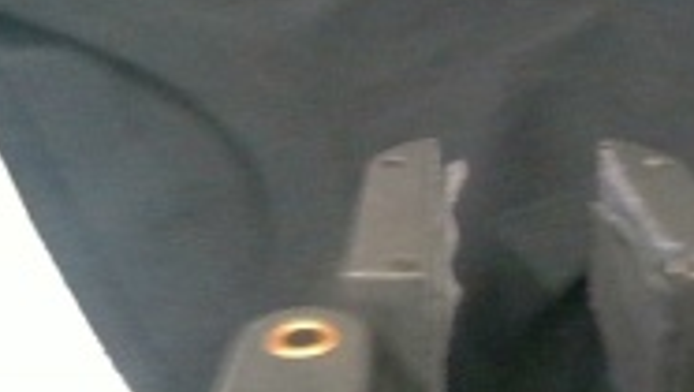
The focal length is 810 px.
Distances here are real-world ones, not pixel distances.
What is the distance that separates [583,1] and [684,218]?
4.72 inches

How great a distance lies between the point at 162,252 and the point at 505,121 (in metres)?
0.07

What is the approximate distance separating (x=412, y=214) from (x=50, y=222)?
106 mm

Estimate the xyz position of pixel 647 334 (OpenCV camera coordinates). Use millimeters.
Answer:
(29, 13, 77)

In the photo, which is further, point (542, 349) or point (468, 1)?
point (468, 1)

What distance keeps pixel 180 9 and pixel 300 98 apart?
43 mm

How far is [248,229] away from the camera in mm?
162

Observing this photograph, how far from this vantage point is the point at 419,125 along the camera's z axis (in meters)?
0.17

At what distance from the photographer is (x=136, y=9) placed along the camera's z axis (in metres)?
0.20

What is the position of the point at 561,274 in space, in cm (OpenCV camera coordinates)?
(3.5, 1.3, 13.0)

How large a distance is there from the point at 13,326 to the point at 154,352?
3.3 cm

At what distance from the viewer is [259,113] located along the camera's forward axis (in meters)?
0.18

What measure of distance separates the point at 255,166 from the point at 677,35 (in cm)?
10.0

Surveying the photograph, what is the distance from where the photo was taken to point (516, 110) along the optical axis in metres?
0.17

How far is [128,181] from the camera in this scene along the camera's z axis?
0.17 meters

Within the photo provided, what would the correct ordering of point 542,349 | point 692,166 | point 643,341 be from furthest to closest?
point 692,166 → point 542,349 → point 643,341

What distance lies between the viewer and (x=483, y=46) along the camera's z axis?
0.18 m

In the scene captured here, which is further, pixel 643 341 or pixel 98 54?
pixel 98 54

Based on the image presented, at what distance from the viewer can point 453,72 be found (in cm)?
17.7

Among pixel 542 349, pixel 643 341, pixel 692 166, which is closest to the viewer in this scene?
pixel 643 341

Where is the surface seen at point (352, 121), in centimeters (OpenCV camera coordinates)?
(0.2, -1.6, 17.4)

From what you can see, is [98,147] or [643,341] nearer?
[643,341]

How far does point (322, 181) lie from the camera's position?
165mm
